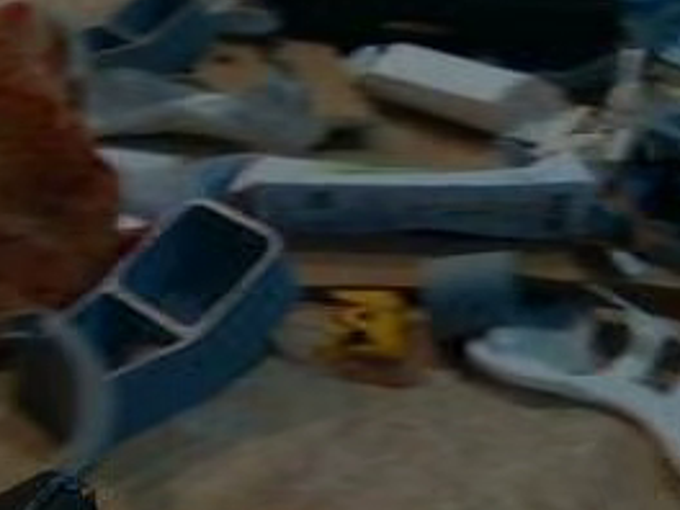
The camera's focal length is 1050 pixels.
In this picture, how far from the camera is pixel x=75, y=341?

Pixel x=75, y=341 sits about 27.5 centimeters away.

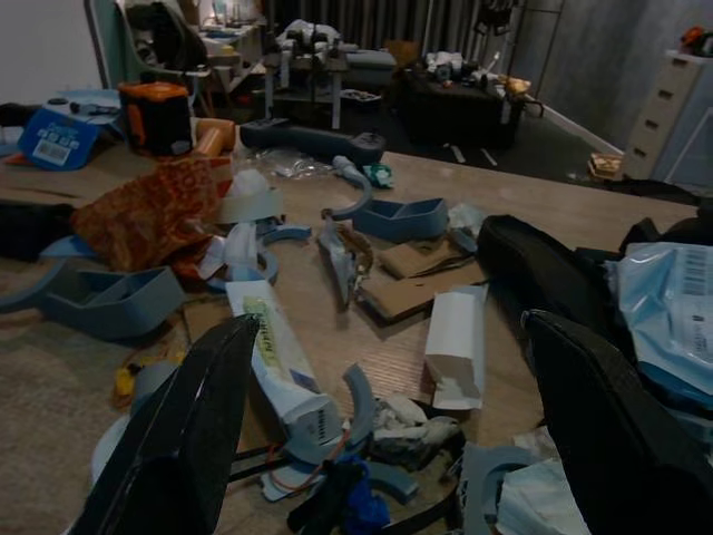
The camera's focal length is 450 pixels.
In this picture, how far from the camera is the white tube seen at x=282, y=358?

The white tube seen at x=282, y=358 sits about 27.4 centimeters away.

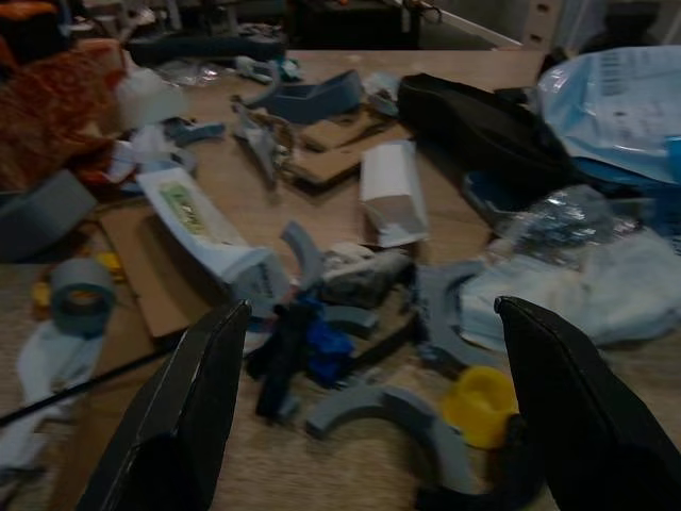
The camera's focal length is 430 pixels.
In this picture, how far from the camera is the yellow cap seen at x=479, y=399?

The yellow cap seen at x=479, y=399 sits about 17.7 centimeters away.

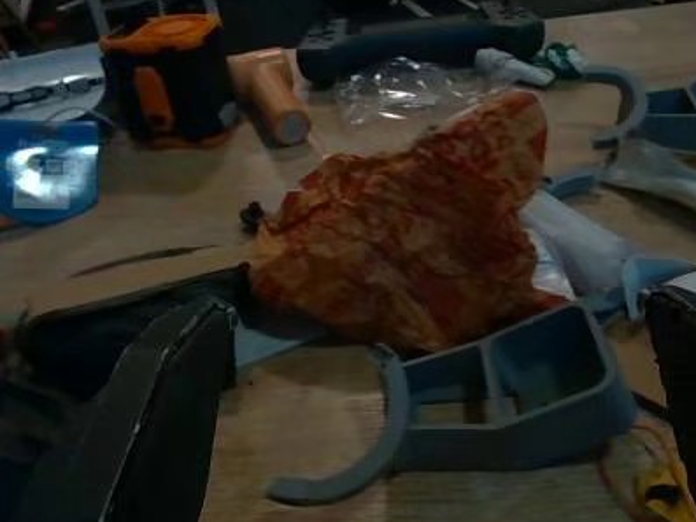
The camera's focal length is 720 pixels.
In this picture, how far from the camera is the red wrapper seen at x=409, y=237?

The red wrapper seen at x=409, y=237 sits about 31.6 centimeters away.

